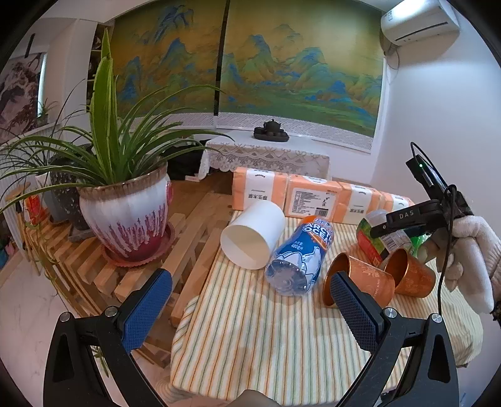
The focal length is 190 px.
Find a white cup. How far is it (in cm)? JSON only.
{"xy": [253, 235], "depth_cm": 24.3}
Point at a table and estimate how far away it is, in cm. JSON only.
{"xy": [281, 344], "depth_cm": 17.5}
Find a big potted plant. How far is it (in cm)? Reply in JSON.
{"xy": [125, 213], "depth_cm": 20.6}
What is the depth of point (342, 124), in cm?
146.4
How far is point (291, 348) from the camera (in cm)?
17.0
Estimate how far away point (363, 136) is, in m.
1.477
